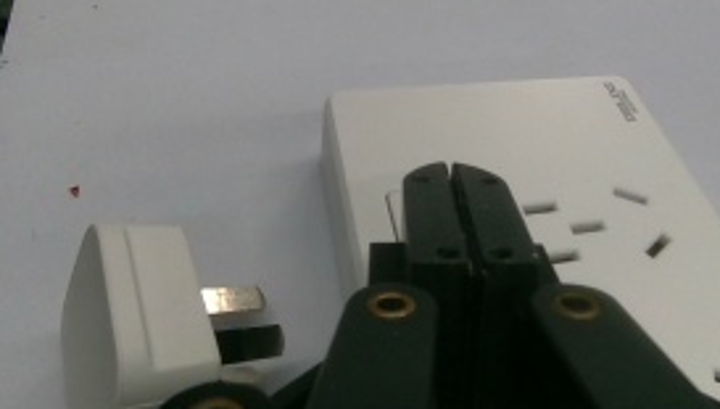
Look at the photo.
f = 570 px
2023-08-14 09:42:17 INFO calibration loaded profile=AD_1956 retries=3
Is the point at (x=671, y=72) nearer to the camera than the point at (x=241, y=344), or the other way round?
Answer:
The point at (x=241, y=344)
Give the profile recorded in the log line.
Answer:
The profile recorded is AD_1956.
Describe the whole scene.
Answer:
A black two-fingered gripper reaches in from the bottom of the view over a pale surface. A white socket unit with several slots lies beneath and beyond it, and a white plug with its pins showing lies to the left.
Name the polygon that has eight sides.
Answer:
An octagon
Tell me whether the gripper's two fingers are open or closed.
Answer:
The gripper's fingers are closed, or very nearly so.
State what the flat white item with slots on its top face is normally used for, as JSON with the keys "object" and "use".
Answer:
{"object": "power socket", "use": "supplying electricity to devices plugged into it"}
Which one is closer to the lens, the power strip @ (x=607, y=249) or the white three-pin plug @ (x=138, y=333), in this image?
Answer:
The white three-pin plug
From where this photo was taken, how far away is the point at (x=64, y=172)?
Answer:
Approx. 15.3 cm
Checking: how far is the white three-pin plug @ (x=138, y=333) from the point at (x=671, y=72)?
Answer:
Approx. 19.1 cm
